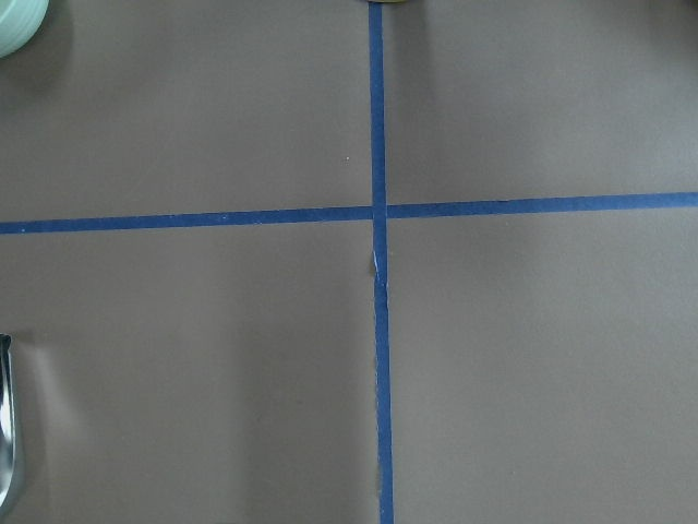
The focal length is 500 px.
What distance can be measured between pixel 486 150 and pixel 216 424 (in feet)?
0.933

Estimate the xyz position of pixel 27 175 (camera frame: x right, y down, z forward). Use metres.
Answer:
(-0.262, -0.069, 0.408)

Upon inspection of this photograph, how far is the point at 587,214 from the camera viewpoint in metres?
0.354

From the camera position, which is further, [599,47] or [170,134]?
[170,134]

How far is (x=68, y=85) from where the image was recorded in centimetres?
40.7

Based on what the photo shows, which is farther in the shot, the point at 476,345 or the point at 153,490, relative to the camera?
the point at 153,490

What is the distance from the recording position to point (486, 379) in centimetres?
35.7

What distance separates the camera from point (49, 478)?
39.4 centimetres

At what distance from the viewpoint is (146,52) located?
15.76 inches

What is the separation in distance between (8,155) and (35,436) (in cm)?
22.7

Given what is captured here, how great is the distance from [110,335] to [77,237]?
0.083 metres

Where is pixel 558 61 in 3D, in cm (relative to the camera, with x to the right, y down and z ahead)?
(15.0, -14.2, 36.1)

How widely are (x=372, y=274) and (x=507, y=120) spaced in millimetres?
148

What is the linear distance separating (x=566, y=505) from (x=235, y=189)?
1.076 feet

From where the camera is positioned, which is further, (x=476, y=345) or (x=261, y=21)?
(x=261, y=21)

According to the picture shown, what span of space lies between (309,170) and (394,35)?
4.69 inches

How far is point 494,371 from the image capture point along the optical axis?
0.356m

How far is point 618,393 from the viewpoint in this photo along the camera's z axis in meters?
0.346

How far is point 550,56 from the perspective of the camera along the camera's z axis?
36.2 centimetres

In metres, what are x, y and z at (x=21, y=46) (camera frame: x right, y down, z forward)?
(-0.258, -0.168, 0.393)

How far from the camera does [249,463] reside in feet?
1.229
